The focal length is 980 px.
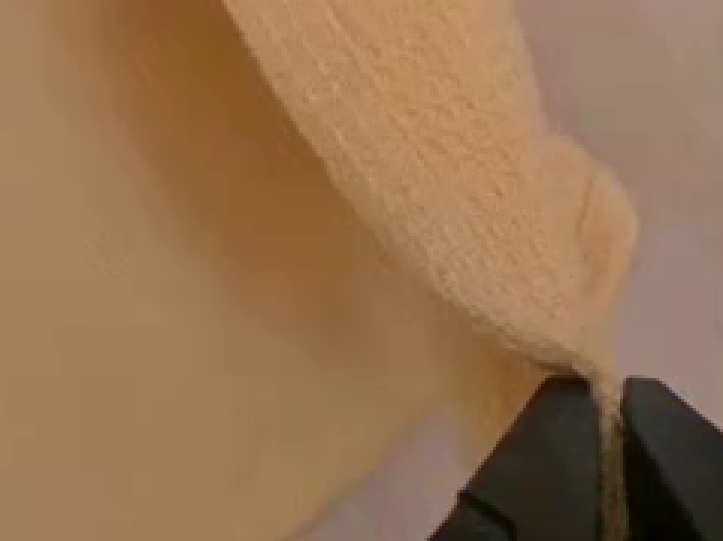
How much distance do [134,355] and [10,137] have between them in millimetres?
56

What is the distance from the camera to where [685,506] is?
7.2cm

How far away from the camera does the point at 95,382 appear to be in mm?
237

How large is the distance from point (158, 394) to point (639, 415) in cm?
16.5

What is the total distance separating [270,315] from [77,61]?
0.07 metres

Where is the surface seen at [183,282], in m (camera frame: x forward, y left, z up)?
(0.238, 0.040, -0.003)

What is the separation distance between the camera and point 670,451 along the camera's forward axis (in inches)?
3.20

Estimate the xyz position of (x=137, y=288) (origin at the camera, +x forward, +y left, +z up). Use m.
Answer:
(0.237, 0.050, -0.004)

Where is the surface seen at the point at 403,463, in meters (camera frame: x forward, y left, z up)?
(0.245, -0.011, -0.048)

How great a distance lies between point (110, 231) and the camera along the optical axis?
0.24 metres

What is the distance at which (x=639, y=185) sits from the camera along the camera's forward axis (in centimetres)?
24.8

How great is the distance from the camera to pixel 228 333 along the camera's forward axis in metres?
0.24

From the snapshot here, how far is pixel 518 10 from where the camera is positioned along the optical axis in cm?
24.6

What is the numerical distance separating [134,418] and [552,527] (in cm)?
18.2

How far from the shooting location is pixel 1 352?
0.24 meters

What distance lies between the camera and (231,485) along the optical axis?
0.790ft
